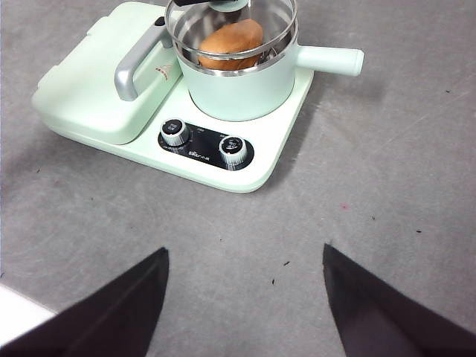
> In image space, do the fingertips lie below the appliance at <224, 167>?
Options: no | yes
yes
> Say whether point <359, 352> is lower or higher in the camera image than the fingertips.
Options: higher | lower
lower
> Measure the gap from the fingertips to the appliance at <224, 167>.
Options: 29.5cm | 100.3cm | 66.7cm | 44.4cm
29.5cm
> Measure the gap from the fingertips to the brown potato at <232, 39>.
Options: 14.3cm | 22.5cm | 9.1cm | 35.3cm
35.3cm
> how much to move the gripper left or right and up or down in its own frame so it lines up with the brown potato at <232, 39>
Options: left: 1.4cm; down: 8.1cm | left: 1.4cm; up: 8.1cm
left: 1.4cm; up: 8.1cm
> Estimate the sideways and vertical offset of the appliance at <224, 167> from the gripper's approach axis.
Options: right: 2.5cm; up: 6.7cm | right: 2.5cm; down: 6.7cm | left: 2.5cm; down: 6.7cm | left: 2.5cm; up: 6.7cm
left: 2.5cm; down: 6.7cm
